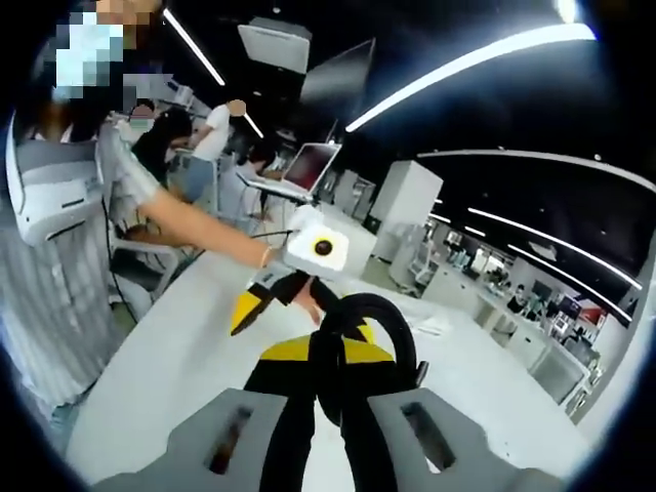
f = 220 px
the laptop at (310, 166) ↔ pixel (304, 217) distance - 0.670 metres.
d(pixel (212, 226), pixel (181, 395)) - 0.311 metres.
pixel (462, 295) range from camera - 2.260 metres.
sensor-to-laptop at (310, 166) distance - 0.893 metres.
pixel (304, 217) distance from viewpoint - 0.296 metres.
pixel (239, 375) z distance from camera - 0.219 metres.
